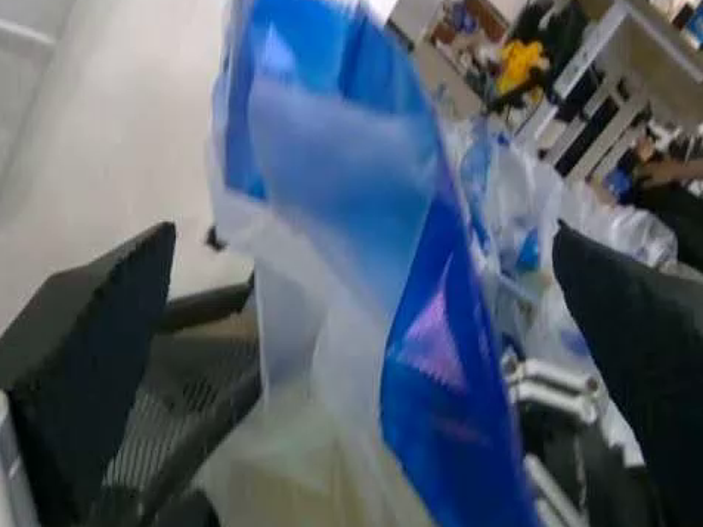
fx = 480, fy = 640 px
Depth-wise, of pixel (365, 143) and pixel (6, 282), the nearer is pixel (365, 143).
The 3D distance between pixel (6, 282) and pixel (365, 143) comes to 43.5 centimeters.
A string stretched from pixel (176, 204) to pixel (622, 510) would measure 45.9 centimeters.
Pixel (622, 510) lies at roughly 21.1 centimeters from the camera.
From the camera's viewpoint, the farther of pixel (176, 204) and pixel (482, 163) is pixel (482, 163).
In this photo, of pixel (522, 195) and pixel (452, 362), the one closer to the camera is pixel (452, 362).
